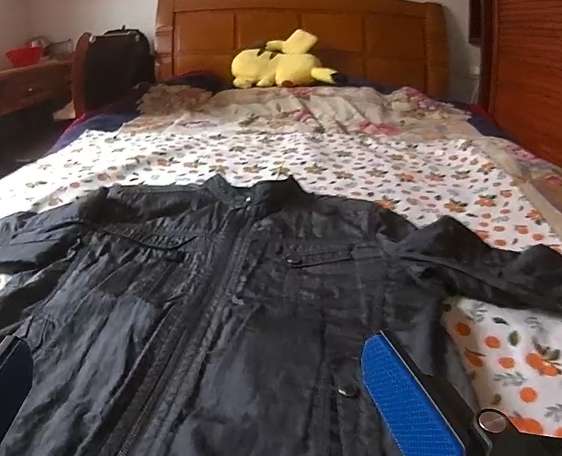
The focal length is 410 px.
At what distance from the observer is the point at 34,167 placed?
93.1 centimetres

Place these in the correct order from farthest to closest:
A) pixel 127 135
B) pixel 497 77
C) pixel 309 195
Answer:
1. pixel 497 77
2. pixel 127 135
3. pixel 309 195

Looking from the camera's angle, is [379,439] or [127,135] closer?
[379,439]

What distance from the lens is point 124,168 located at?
851mm

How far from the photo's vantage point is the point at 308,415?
11.14 inches

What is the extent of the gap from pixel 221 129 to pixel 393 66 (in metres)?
1.048

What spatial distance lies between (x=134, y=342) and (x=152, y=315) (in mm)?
44

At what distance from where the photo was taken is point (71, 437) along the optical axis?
0.791 feet

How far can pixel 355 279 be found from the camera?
0.489 meters

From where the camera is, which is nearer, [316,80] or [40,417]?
[40,417]

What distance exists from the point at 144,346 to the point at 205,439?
13.6 centimetres

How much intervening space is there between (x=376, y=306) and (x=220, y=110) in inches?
52.08

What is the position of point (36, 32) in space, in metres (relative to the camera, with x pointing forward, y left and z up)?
(1.963, 1.439, 1.220)

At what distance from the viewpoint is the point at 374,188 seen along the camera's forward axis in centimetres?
81.8

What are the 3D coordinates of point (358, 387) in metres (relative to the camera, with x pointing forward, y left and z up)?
(0.310, -0.066, -0.127)

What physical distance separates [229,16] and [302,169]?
53.08 inches

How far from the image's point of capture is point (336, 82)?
1666 mm

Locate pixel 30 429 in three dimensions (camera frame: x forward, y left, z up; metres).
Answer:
(0.238, 0.180, -0.156)

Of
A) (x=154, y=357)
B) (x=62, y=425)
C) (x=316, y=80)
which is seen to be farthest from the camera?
(x=316, y=80)

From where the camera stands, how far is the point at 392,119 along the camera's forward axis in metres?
1.483

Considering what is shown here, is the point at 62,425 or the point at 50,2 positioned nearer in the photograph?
the point at 62,425

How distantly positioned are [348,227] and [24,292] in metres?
0.453

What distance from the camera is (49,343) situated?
1.141ft
